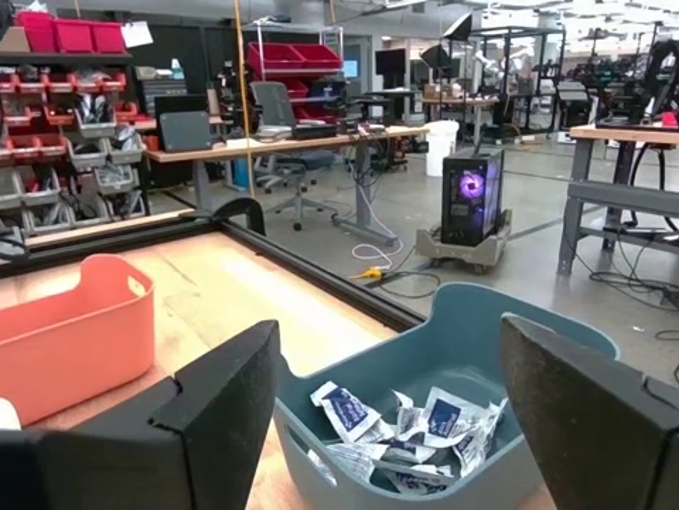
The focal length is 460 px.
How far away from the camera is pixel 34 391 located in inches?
13.36

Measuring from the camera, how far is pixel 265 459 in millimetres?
315

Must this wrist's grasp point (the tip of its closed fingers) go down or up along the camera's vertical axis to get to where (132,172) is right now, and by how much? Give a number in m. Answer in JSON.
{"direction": "up", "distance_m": 0.444}

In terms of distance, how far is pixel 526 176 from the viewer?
5.113 m

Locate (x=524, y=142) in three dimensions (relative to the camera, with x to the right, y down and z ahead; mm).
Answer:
(2360, -1434, 5797)

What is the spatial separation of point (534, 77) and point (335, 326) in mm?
5742

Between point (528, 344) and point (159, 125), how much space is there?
2.614 metres

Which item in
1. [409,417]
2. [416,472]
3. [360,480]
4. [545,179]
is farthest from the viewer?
[545,179]

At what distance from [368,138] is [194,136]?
1.101 m

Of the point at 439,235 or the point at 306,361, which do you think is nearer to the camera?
the point at 306,361

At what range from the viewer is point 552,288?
253.1 centimetres

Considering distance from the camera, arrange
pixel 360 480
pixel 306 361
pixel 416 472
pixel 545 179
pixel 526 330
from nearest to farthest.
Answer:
1. pixel 526 330
2. pixel 360 480
3. pixel 416 472
4. pixel 306 361
5. pixel 545 179

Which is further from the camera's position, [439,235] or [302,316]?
[439,235]

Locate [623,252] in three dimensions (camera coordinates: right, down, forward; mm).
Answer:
(1834, -13, 2913)

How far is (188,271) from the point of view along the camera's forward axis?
2.094ft

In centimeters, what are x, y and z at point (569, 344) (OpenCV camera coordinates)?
(4.4, 1.7, 8.6)

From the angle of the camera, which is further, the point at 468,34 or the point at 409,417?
the point at 468,34

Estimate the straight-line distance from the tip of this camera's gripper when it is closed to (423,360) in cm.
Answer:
28.0

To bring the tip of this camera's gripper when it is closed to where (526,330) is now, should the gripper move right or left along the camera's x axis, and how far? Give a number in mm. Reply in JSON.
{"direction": "right", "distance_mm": 28}

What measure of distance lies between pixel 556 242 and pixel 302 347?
3.159m

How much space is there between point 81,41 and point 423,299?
2.108m

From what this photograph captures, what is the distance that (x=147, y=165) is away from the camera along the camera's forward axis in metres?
2.481

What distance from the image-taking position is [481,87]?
5.447m

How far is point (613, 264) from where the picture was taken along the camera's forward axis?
9.095 feet

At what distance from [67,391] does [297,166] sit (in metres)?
4.172

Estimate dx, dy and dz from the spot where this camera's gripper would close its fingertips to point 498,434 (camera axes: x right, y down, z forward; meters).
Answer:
(0.099, 0.105, 0.204)

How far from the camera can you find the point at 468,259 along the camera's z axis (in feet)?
8.989
